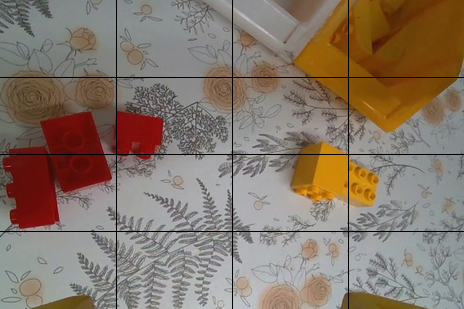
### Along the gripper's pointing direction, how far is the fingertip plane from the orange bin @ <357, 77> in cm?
Approx. 22 centimeters

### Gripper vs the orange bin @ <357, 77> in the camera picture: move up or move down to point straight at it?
Up

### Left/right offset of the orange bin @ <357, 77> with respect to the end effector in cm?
Right by 12 centimeters

